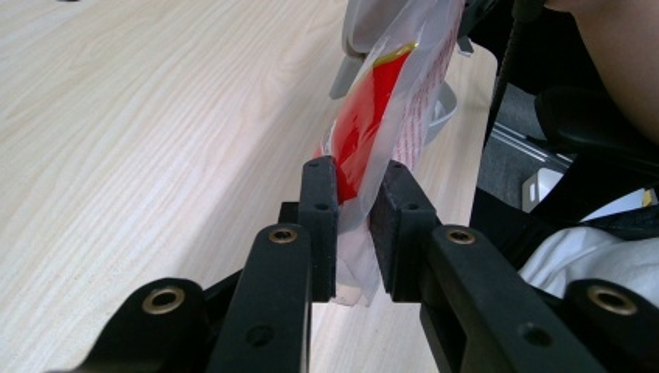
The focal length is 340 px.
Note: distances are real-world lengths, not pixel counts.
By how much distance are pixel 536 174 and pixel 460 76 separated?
3.021 feet

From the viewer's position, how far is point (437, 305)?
7.7 cm

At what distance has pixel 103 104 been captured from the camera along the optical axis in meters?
0.32

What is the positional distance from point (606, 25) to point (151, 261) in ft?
1.63

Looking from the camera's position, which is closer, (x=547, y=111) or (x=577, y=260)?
(x=577, y=260)

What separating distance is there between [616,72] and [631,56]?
21 millimetres

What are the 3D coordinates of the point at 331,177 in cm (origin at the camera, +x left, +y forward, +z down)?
(-0.1, 10.3, -0.3)

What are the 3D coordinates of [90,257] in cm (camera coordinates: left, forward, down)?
(18.3, 25.6, 5.4)

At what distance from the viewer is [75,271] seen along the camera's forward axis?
0.25 meters

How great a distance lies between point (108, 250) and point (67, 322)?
2.11 inches

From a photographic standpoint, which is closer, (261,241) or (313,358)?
(261,241)

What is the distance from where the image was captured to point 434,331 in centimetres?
7.4

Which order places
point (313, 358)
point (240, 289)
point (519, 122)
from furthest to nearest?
point (519, 122)
point (313, 358)
point (240, 289)

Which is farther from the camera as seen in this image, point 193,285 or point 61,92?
point 61,92

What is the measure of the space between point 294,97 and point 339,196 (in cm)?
29.4

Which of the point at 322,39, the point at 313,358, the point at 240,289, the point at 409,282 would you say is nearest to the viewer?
the point at 240,289

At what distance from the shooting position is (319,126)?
36.6 centimetres

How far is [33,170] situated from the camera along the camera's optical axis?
278 mm

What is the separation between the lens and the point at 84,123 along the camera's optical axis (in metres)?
0.31

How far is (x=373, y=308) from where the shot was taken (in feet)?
0.94

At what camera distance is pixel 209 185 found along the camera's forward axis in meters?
0.31

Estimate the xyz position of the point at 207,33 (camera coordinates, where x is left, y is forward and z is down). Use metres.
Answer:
(0.144, 0.395, -0.181)

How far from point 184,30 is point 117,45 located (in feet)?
0.24
